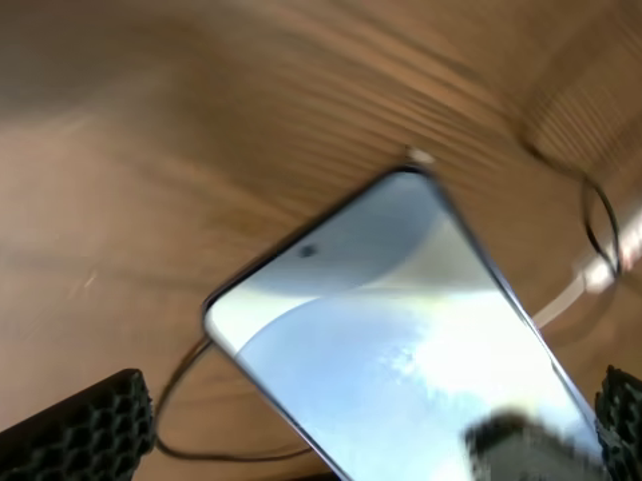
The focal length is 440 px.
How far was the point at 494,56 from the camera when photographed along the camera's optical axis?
9.53 inches

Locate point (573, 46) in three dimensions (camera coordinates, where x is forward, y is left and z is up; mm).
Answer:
(258, -159, 123)

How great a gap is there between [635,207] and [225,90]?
44.8 centimetres

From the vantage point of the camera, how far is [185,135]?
8.14 inches

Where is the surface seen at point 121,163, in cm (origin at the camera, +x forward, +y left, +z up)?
(20.5, 8.9, 3.5)

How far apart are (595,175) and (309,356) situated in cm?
36.6

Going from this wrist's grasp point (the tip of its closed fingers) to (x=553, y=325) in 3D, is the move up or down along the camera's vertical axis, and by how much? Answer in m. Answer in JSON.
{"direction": "down", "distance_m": 0.087}

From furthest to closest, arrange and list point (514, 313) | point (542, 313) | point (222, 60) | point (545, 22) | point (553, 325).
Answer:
1. point (553, 325)
2. point (542, 313)
3. point (545, 22)
4. point (222, 60)
5. point (514, 313)

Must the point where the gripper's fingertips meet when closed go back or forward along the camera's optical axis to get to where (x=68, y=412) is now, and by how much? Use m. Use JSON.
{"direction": "back", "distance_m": 0.022}

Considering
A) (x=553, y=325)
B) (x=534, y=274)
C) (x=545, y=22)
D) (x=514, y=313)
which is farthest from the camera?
(x=553, y=325)

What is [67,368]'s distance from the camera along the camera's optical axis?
10.88 inches

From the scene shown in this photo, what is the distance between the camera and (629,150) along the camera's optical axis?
0.364 meters

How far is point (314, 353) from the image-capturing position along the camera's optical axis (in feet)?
0.394

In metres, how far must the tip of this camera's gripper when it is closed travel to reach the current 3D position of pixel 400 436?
0.042

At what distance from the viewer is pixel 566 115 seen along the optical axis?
301mm

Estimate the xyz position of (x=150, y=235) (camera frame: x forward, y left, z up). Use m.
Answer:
(0.236, 0.088, 0.002)

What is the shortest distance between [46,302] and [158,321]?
0.200ft

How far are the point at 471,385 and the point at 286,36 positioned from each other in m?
0.161

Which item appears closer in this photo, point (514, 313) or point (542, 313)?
point (514, 313)

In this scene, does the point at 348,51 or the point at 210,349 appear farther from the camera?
the point at 210,349

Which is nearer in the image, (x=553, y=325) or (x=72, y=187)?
(x=72, y=187)

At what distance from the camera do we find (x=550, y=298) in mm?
514

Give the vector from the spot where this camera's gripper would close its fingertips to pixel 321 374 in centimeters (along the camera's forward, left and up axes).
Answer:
(2.7, 0.8, -0.4)

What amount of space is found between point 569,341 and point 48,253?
707mm

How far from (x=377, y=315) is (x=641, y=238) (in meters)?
0.470

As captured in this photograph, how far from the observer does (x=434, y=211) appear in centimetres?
10.3

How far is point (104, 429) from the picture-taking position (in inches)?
3.15
